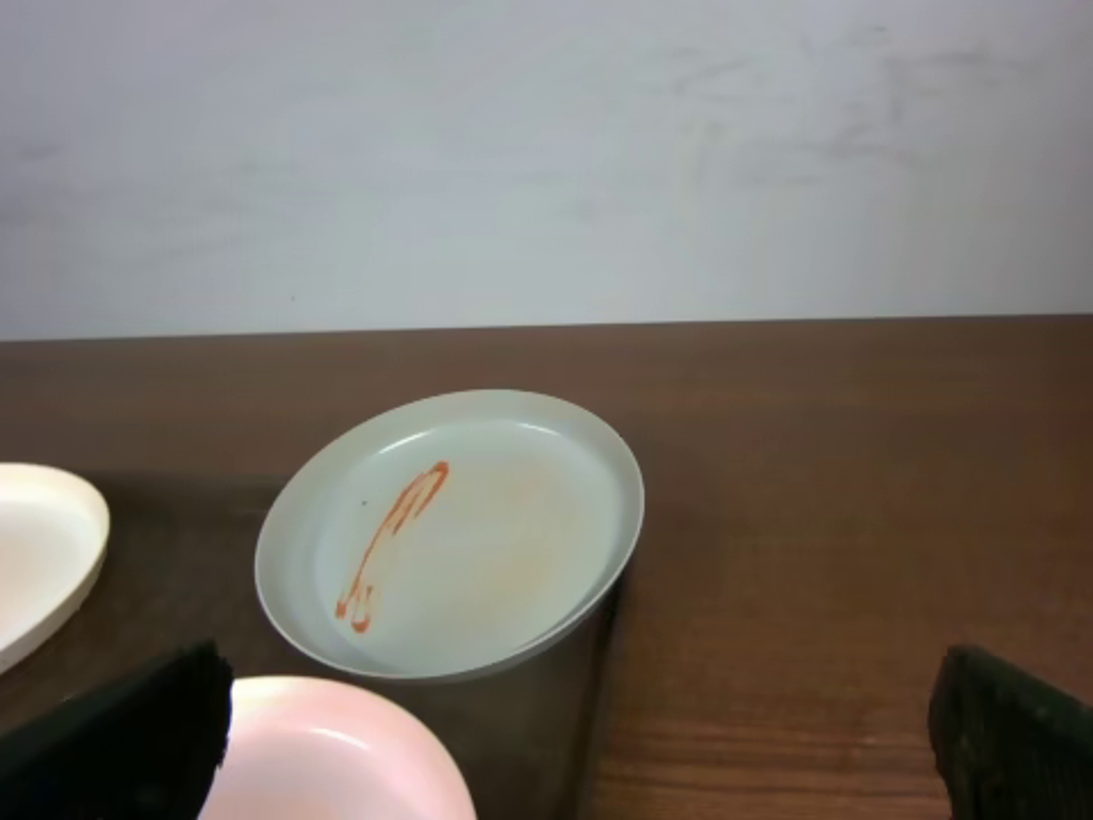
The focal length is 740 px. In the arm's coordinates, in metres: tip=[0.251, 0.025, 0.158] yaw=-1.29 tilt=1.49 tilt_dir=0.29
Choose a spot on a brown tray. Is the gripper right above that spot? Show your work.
Brown tray: pixel (508, 718)
Spot straight below the gripper: below the image
Offset right in the image ≈ -0.041 m
Offset up in the image ≈ 0.127 m
Image right, in the arm's axes = (cos(yaw), sin(yaw)) = (cos(-1.29), sin(-1.29)) = (0.277, -0.961)
Image up, in the arm's axes = (-sin(yaw), cos(yaw)) = (0.961, 0.277)
Move = offset right × image right + offset up × image up = -0.041 × (0.277, -0.961) + 0.127 × (0.961, 0.277) = (0.111, 0.075) m
Target = tip + move = (0.251, 0.025) + (0.111, 0.075) = (0.362, 0.100) m
Distance to move = √(0.111² + 0.075²) = 0.134 m
Lined up (within 0.02 m)? 0.134 ≥ 0.02, so no
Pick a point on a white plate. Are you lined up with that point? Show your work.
White plate: pixel (479, 488)
Spot straight below the gripper: below the image
Offset right in the image ≈ -0.069 m
Offset up in the image ≈ 0.270 m
Image right, in the arm's axes = (cos(yaw), sin(yaw)) = (cos(-1.29), sin(-1.29)) = (0.277, -0.961)
Image up, in the arm's axes = (-sin(yaw), cos(yaw)) = (0.961, 0.277)
Move = offset right × image right + offset up × image up = -0.069 × (0.277, -0.961) + 0.270 × (0.961, 0.277) = (0.240, 0.141) m
Target = tip + move = (0.251, 0.025) + (0.240, 0.141) = (0.491, 0.166) m
Distance to move = √(0.240² + 0.141²) = 0.278 m
Lined up (within 0.02 m)? 0.278 ≥ 0.02, so no
